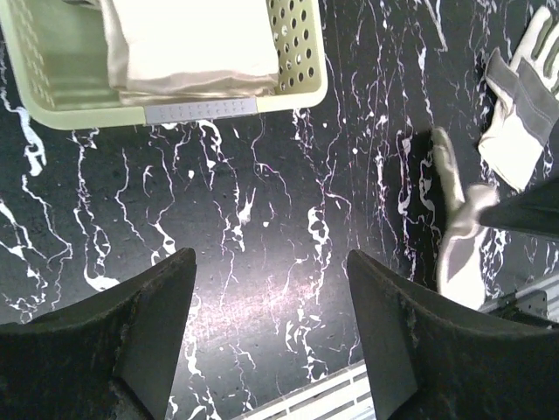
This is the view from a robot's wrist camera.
depth from camera for point (551,109)
Measure in millimeters. Use a full sentence.
From the viewpoint of this photo, point (551,109) is 549 millimetres away.
Tell me the distance between the camera and point (490,142). Measure in millimeters. Use a full sentence.
The distance between the lens and point (490,142) is 486 millimetres.
is point (510,101) closer than 360 millimetres to the camera
Reply YES or NO.
NO
